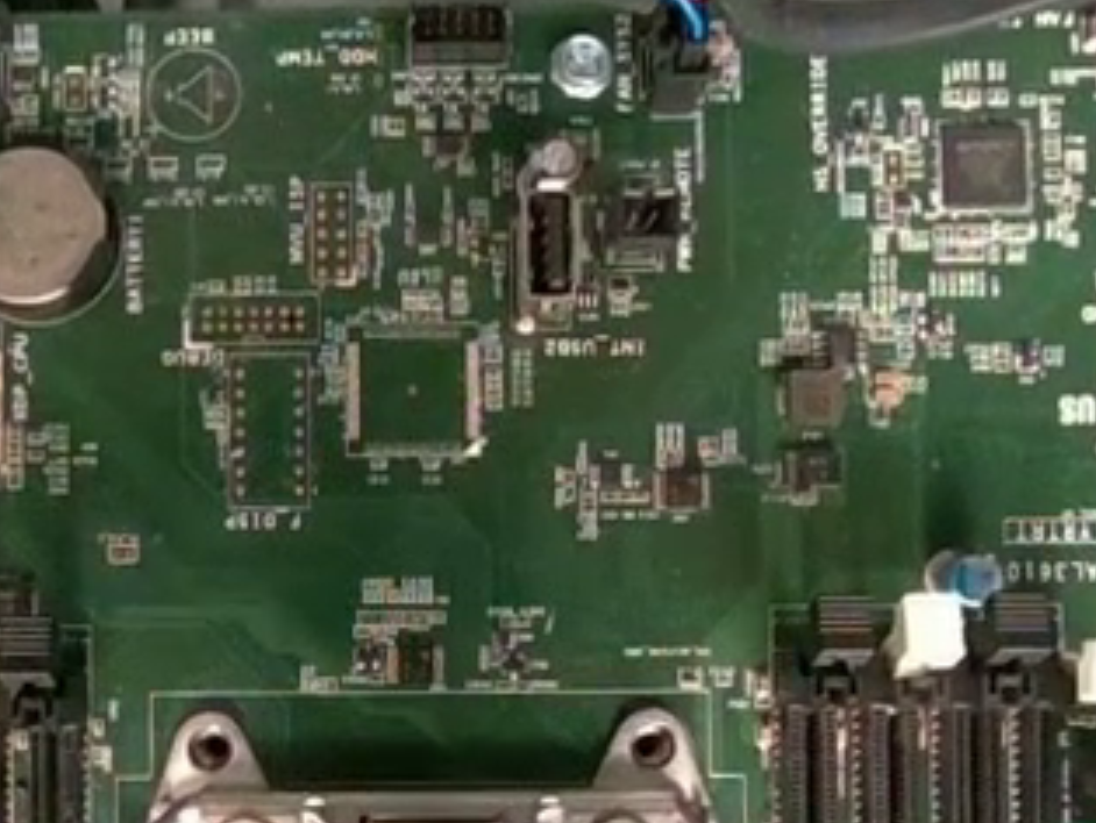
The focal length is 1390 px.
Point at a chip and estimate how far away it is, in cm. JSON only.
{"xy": [982, 155], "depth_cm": 17.7}
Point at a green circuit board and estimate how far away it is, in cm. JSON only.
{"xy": [1027, 301], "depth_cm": 17.6}
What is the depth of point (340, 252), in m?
0.178
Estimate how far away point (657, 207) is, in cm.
16.9
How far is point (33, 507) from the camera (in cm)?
17.8
